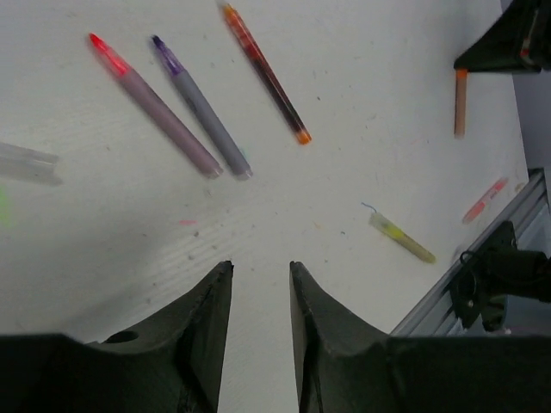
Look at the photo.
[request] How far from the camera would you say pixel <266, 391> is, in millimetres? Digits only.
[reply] 255
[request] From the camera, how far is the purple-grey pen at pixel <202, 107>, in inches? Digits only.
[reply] 8.5
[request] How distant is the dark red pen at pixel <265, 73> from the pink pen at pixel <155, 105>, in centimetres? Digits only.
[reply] 8.9
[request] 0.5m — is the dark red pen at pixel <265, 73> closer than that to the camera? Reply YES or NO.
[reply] YES
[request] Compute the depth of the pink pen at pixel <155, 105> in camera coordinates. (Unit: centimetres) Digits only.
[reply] 19.8
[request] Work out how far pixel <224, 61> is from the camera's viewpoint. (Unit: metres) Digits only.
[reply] 0.234
